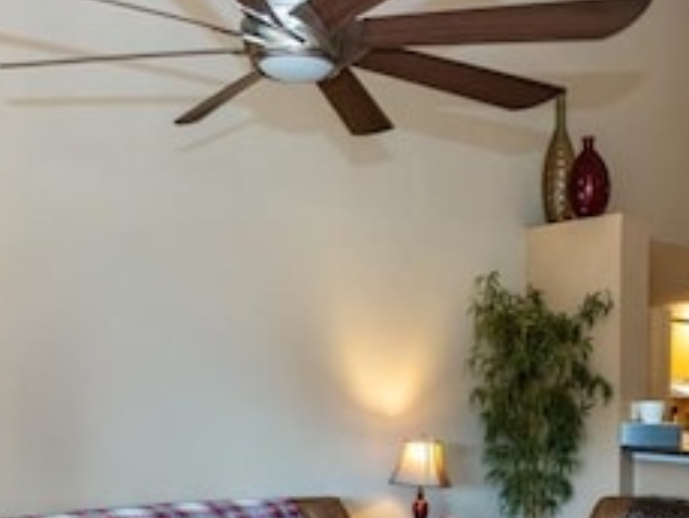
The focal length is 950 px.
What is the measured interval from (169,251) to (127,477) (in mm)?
1073

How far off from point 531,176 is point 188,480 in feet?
9.67

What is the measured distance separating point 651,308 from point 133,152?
10.9ft

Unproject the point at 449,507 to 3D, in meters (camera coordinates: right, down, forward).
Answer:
(0.63, 1.49, 5.50)

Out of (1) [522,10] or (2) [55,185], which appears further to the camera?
(2) [55,185]

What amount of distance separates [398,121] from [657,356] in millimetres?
2229

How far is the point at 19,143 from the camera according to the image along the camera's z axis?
4236 mm

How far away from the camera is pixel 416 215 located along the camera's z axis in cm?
551

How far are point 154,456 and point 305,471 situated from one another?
34.4 inches

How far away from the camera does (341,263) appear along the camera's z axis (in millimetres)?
5195

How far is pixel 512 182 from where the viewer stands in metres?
5.98

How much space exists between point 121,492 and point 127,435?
0.86 feet

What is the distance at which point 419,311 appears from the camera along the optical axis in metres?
5.49

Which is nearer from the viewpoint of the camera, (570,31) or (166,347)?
(570,31)

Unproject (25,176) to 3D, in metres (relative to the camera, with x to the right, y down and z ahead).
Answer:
(-1.36, -0.34, 4.24)

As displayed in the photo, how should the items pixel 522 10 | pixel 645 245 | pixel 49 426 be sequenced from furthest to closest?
pixel 645 245 > pixel 49 426 > pixel 522 10

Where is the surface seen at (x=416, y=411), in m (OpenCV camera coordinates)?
(0.43, 0.90, 5.44)

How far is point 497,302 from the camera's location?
5525mm

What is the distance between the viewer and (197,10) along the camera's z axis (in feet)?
15.5

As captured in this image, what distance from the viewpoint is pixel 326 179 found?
5166 millimetres

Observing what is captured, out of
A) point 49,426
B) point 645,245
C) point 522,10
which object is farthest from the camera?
point 645,245

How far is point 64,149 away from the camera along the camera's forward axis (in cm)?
435

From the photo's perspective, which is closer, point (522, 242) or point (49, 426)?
point (49, 426)
